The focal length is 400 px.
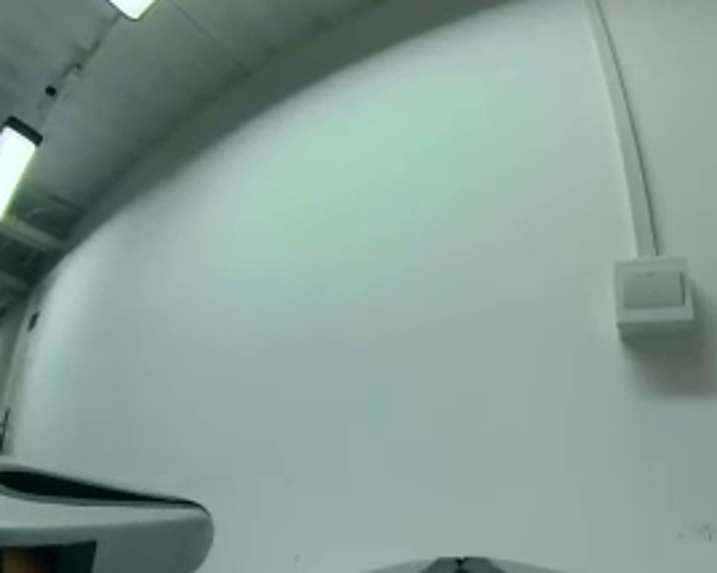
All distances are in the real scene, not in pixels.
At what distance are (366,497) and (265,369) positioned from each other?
33.7 cm

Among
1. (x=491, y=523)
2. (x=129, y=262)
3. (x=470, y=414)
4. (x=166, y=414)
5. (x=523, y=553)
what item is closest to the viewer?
(x=523, y=553)

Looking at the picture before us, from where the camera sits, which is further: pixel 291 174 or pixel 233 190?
pixel 233 190

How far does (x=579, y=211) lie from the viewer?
50.5 cm

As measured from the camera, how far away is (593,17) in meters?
0.673

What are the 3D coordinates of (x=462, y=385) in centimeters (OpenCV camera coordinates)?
(13.4, 12.8, 49.9)

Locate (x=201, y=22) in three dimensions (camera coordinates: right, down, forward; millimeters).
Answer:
(-641, -1025, 1478)

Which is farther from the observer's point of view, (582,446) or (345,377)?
(345,377)

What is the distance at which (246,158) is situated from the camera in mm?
1249

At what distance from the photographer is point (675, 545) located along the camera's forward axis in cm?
26.4

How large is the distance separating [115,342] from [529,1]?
157.2 centimetres

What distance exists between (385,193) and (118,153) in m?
2.085

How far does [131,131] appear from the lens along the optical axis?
2.041 m

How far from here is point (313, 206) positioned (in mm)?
898

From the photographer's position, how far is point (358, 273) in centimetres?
71.5

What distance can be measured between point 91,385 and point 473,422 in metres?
1.443

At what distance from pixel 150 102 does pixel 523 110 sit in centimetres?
184.8

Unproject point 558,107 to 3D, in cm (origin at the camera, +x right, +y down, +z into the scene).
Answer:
(32.4, -31.8, 61.5)

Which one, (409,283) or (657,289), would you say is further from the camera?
(409,283)

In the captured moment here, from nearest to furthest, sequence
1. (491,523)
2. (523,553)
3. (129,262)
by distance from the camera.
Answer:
(523,553) < (491,523) < (129,262)

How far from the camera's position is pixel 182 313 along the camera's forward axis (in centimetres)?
107.6

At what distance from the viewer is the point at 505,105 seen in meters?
0.694

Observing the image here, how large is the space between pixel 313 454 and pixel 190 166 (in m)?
1.332
